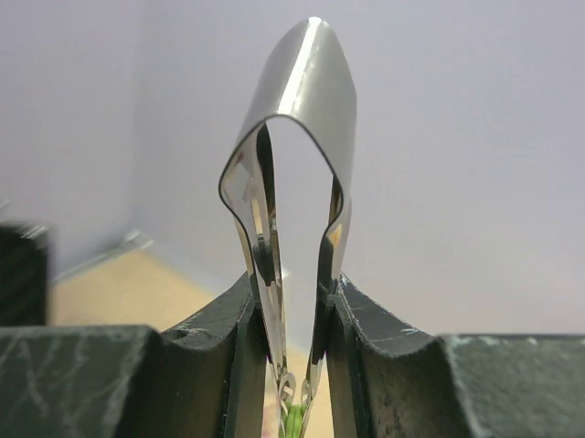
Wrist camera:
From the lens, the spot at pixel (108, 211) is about 29.1 in away.
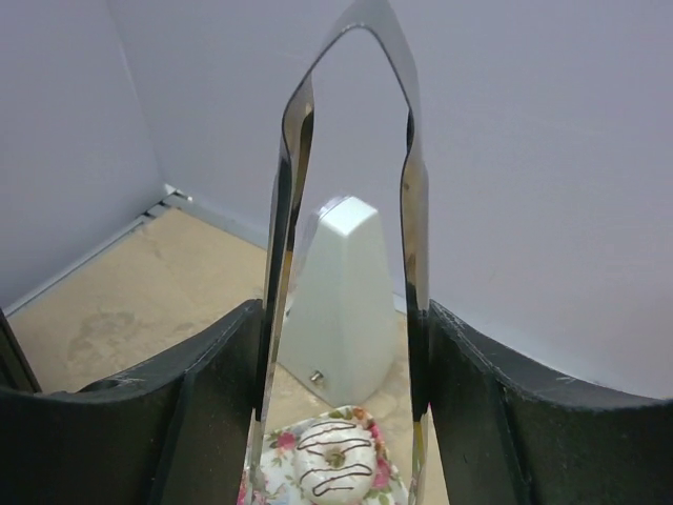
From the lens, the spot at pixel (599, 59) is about 11.0 in away.
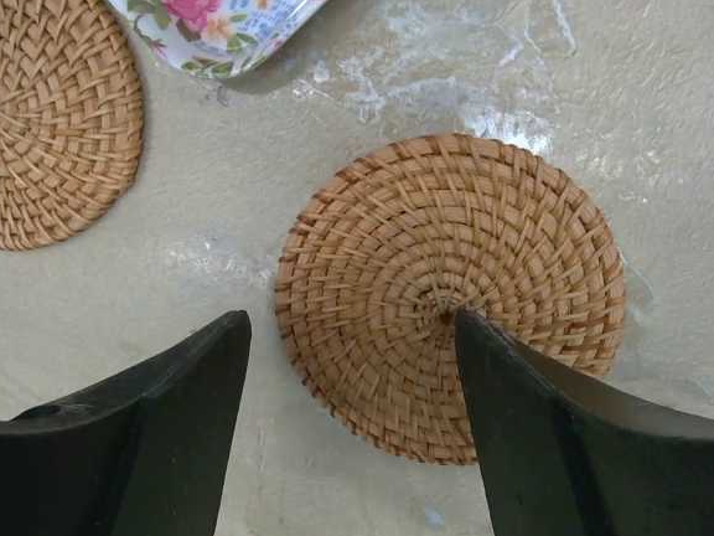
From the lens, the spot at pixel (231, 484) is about 7.3 in away.
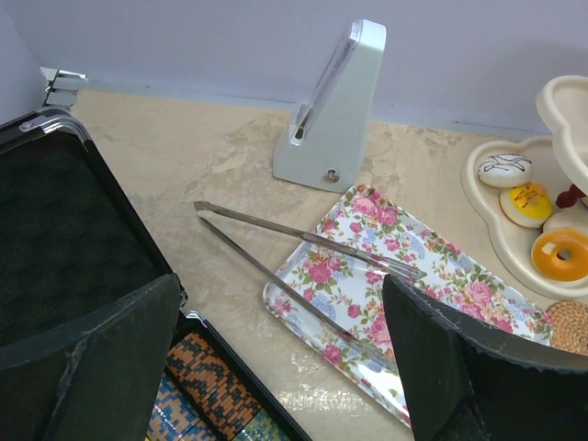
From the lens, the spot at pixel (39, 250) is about 9.0 in away.
